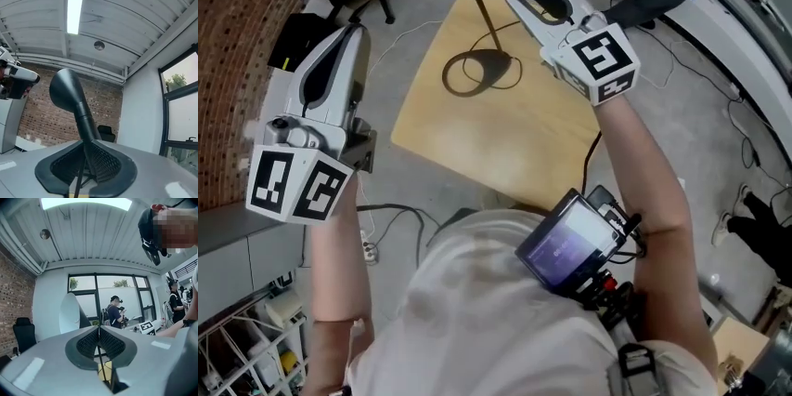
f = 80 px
Relative to the camera, the spot at (16, 109) sits at a depth of 1.18 metres.
Given the lamp seen at (66, 89) and the spot at (149, 45), the farther one from the lens is the spot at (149, 45).
The distance from the camera to the spot at (66, 34) comes out to 1.31 metres.
The spot at (101, 124) has a depth from the camera of 2.01 metres.
Straight-line distance, the spot at (89, 37) to the lamp seen at (66, 89): 1.85 metres.
